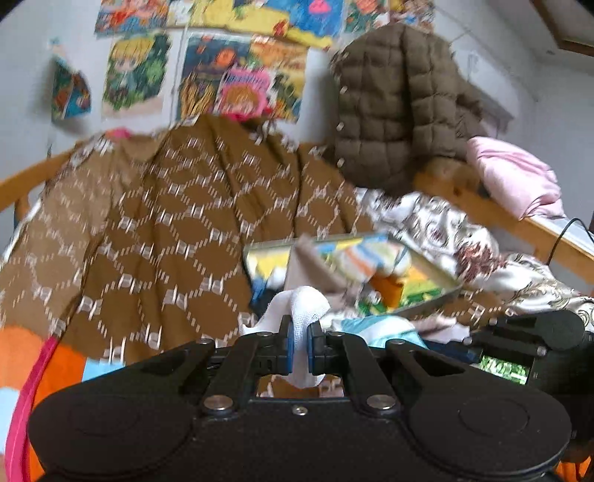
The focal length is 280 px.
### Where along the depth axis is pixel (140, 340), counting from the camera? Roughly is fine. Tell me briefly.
25 cm or so.

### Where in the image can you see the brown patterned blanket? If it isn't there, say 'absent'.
(167, 223)

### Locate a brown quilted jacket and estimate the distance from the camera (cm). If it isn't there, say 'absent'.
(397, 104), 79 cm

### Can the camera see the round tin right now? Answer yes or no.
No.

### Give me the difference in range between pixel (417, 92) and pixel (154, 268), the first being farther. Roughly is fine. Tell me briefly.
Around 36 cm deeper.

